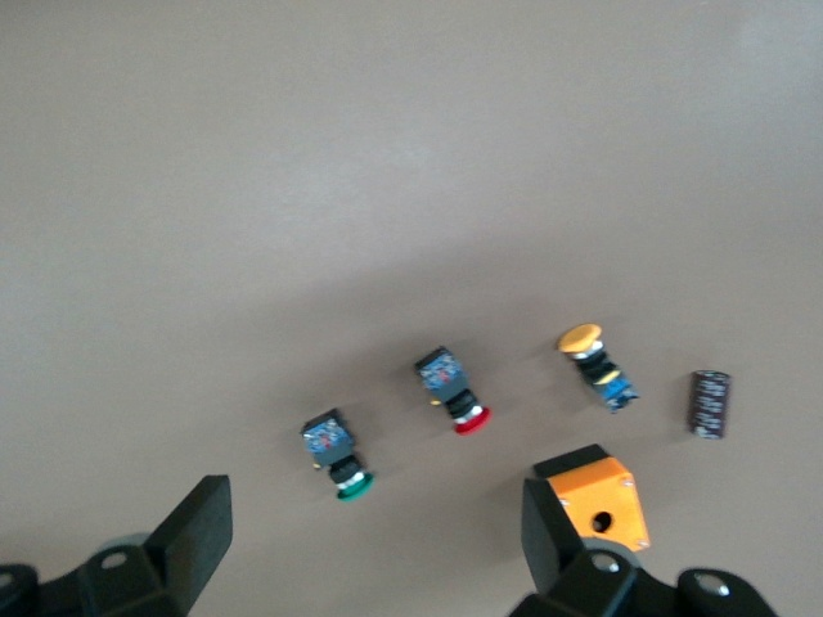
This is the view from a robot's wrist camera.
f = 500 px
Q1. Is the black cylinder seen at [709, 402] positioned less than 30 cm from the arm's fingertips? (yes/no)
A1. no

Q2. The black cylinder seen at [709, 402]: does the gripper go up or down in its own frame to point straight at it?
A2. down

